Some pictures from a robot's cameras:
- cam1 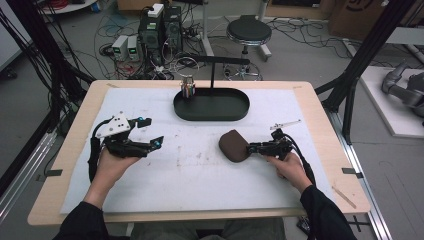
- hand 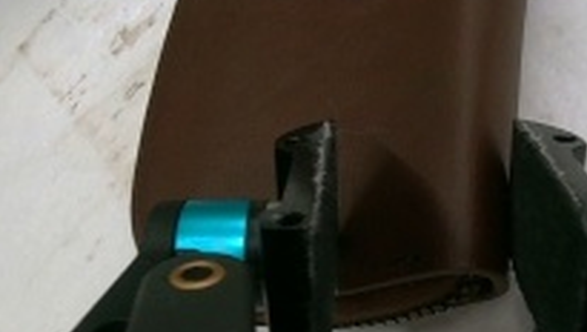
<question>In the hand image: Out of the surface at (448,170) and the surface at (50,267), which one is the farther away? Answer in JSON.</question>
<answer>{"result": "surface at (50,267)"}</answer>
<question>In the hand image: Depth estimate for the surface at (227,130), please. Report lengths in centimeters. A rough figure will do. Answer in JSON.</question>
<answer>{"result_cm": 13}</answer>
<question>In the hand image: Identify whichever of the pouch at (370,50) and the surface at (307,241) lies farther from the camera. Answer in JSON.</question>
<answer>{"result": "pouch at (370,50)"}</answer>
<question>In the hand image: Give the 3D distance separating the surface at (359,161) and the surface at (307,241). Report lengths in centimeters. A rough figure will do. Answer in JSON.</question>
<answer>{"result_cm": 3}</answer>
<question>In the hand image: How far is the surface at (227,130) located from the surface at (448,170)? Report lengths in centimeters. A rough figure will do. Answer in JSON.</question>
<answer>{"result_cm": 5}</answer>
